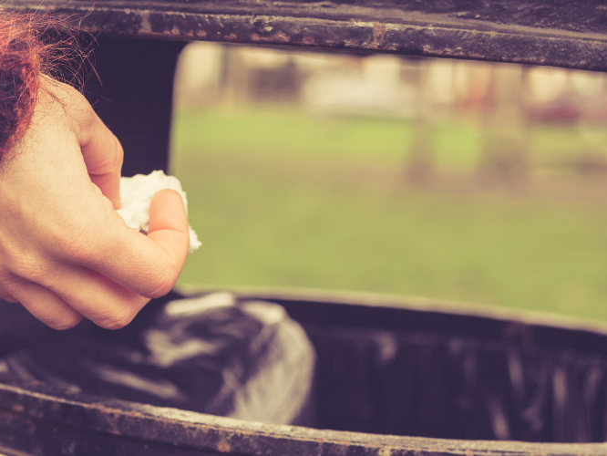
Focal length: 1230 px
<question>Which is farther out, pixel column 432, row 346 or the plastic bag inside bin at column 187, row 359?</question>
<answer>That would be pixel column 432, row 346.</answer>
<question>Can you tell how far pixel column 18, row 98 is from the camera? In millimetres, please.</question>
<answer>It's 427mm away.</answer>
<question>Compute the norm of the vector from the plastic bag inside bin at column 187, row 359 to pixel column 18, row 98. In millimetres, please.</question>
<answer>Around 324mm, point to point.</answer>
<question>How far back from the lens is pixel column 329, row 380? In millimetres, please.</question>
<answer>I'd estimate 911mm.</answer>
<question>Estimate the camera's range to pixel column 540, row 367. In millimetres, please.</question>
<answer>I'd estimate 846mm.</answer>
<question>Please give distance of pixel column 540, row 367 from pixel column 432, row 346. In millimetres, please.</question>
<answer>Just about 76mm.</answer>
